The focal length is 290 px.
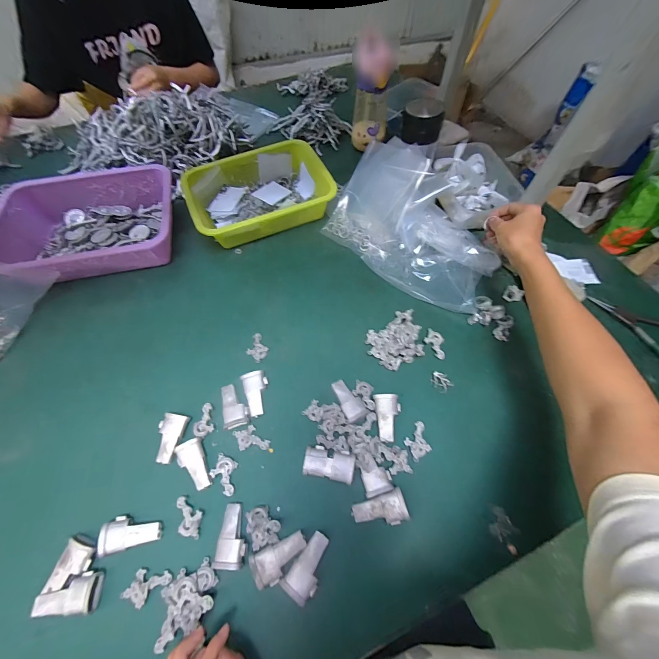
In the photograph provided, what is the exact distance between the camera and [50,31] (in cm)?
72.1

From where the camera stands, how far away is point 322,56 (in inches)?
61.64

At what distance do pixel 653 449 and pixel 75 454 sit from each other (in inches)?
25.66

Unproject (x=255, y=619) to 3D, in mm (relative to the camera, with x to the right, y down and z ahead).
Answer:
(-81, 316, 318)

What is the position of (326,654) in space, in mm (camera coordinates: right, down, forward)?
(-3, 337, 301)

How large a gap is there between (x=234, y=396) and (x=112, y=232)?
1.385 feet

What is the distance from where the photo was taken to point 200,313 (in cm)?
50.6

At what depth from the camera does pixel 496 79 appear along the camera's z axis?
187.2cm

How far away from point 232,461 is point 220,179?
53.0cm

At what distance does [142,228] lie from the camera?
0.581 meters

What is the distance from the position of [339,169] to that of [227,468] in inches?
26.28

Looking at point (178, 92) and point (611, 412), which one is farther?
point (178, 92)

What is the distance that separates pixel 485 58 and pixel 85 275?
8.191 feet

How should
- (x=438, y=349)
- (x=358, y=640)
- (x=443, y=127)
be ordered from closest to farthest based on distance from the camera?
1. (x=358, y=640)
2. (x=438, y=349)
3. (x=443, y=127)

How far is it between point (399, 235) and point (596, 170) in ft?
4.665

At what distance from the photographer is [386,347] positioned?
45.2cm

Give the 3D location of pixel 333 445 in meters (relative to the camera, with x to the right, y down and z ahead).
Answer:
(0.005, 0.157, 0.397)

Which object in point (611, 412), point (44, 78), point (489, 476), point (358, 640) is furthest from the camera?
point (44, 78)

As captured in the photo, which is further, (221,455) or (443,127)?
(443,127)

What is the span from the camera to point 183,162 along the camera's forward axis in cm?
62.4

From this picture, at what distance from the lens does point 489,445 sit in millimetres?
396

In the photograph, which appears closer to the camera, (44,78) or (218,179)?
(218,179)

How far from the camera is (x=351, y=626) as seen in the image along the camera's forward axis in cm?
31.1
